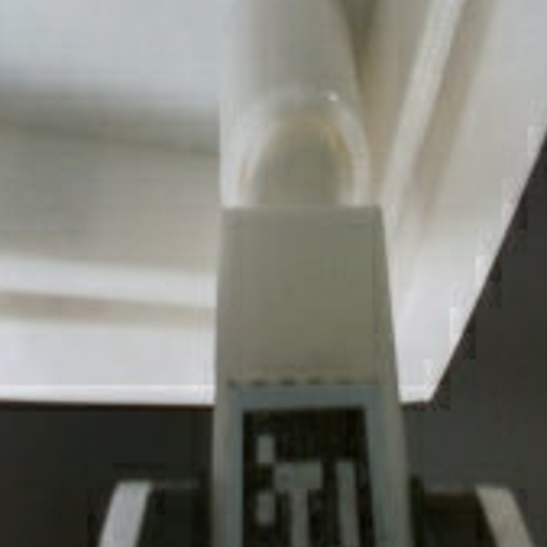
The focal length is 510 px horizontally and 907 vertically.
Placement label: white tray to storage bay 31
> The panel at (69, 56) — depth? Tell me briefly.
119 millimeters or so.
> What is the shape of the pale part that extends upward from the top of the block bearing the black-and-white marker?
Roughly cylindrical
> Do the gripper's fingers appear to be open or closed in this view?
Not clear from this view
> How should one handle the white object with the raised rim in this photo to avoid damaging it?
Grip it gently but firmly, and avoid scraping its pale surfaces.
> camera to the point at (422, 409) distance pls
Tell me briefly.
Approximately 211 millimeters.
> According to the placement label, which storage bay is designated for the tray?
Storage bay 31
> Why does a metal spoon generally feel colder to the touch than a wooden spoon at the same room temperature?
Metal conducts heat away from the hand more quickly than wood does.
